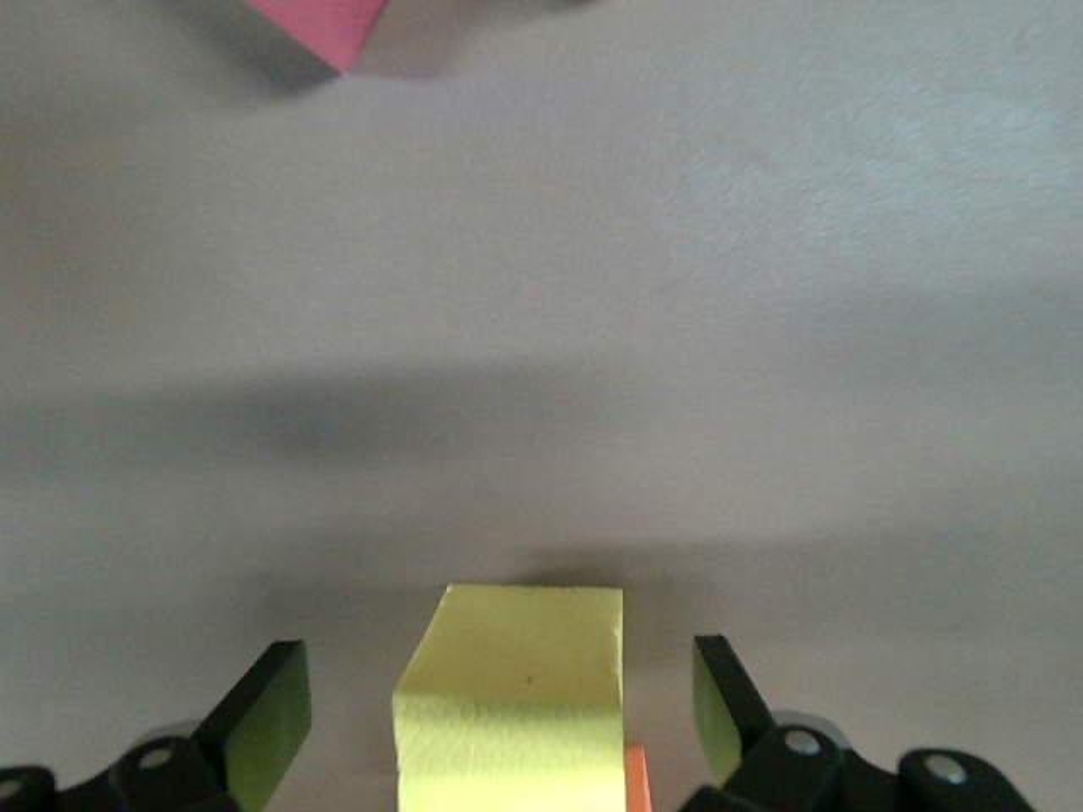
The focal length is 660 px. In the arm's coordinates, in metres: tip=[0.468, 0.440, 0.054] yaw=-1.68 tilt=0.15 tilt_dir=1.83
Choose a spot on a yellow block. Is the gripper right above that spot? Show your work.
Yellow block: pixel (506, 711)
Going straight down, the gripper lands at: (535, 557)
Gap right in the image ≈ 0.002 m
Gap up in the image ≈ -0.012 m
Image right, in the arm's axes = (cos(yaw), sin(yaw)) = (cos(-1.68), sin(-1.68)) = (-0.109, -0.994)
Image up, in the arm's axes = (-sin(yaw), cos(yaw)) = (0.994, -0.109)
Move = gap right × image right + gap up × image up = 0.002 × (-0.109, -0.994) + (-0.012) × (0.994, -0.109) = (-0.012, -0.001) m
New position = tip + move = (0.468, 0.440) + (-0.012, -0.001) = (0.456, 0.439) m
Length of the move = √((-0.012)² + (-0.001)²) = 0.012 m
Lined up (within 0.02 m)? 0.012 < 0.02, so yes
